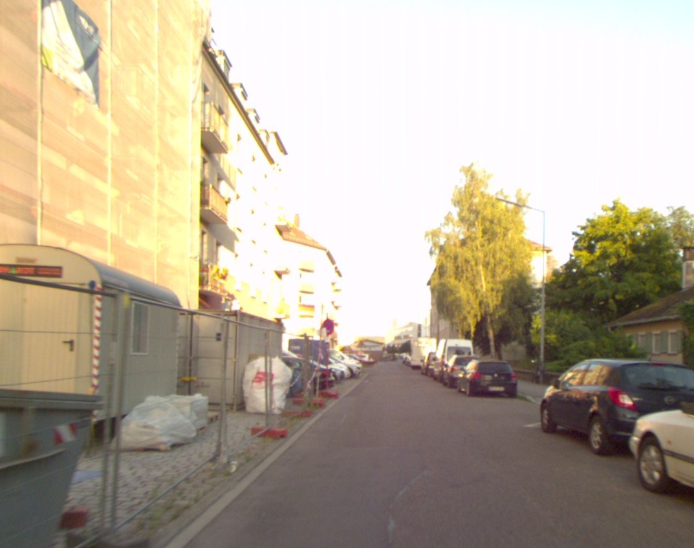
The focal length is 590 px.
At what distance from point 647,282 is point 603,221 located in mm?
5842

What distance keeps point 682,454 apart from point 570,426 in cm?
422

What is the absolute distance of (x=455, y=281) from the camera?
4595cm

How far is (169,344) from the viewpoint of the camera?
11.7m

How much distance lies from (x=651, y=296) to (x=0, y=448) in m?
43.0

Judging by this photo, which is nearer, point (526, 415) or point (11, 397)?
point (11, 397)

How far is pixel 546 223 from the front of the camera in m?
27.9

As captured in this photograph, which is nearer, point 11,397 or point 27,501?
point 27,501

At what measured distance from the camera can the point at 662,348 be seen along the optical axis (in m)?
31.0

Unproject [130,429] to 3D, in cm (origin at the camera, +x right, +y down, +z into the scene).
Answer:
(-328, 240, 905)

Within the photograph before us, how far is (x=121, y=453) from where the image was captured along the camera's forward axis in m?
8.63

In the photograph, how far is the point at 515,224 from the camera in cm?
4713

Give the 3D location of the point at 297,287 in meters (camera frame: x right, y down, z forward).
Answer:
(-5.85, 2.00, 75.31)

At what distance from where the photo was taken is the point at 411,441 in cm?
1041

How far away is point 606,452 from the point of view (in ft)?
25.8

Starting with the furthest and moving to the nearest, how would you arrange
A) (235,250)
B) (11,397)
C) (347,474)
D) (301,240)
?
1. (301,240)
2. (235,250)
3. (11,397)
4. (347,474)

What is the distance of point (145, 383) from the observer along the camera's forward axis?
10.3m

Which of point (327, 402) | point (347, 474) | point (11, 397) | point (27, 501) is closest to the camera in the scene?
point (27, 501)

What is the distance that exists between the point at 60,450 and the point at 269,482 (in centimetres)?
345

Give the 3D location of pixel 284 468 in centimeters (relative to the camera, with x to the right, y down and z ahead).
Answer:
(-87, 283, 833)

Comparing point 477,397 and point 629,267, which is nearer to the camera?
point 477,397

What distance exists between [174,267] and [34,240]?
218 inches

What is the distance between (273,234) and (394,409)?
29.1m
